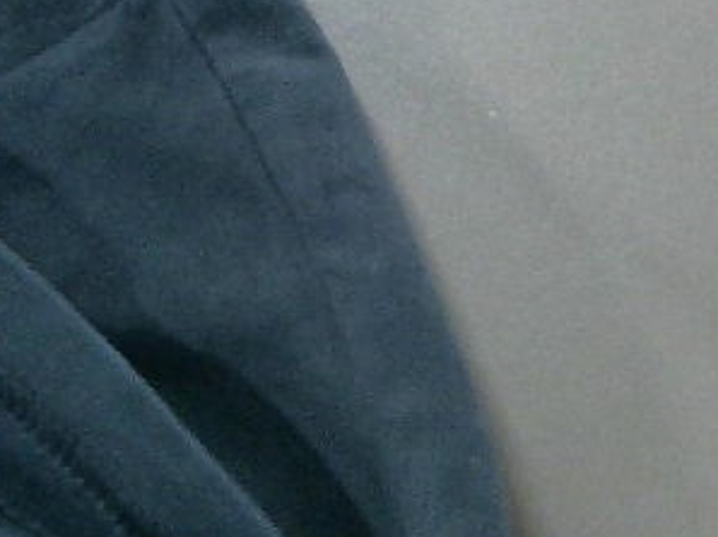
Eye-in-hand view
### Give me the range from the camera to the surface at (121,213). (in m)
~0.188 m

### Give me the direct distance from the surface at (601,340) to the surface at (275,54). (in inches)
~2.8 in

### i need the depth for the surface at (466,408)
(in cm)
~17.7 cm

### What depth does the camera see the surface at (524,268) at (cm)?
~18.2 cm

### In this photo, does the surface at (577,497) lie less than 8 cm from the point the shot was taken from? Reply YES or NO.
NO

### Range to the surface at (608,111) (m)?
~0.184 m

